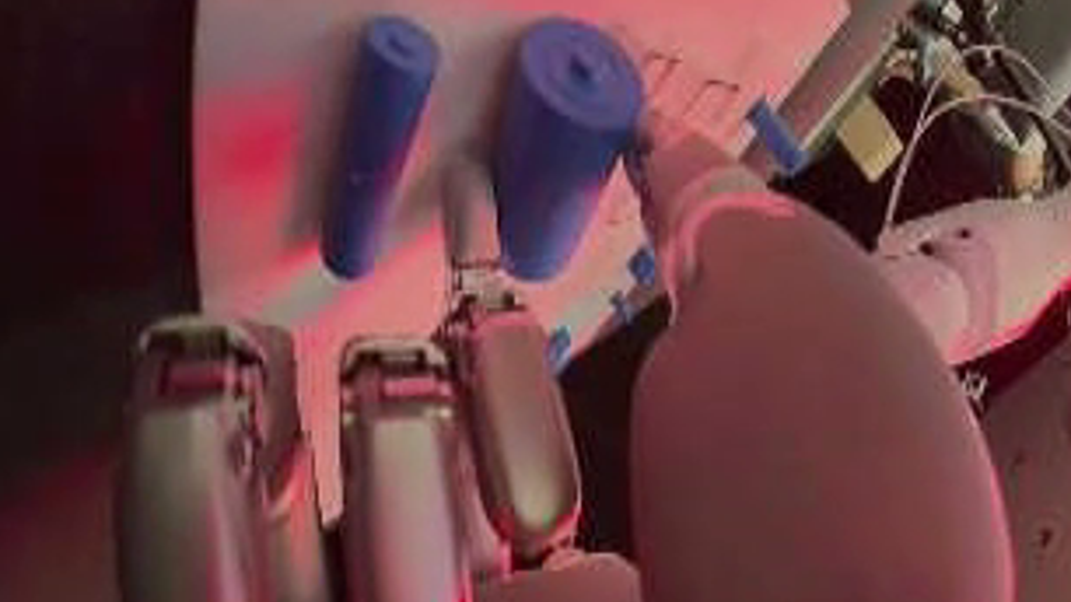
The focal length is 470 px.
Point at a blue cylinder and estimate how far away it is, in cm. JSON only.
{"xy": [397, 61], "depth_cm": 7.2}
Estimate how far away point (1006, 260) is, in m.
0.321
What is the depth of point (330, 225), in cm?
9.3
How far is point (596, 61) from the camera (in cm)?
11.2
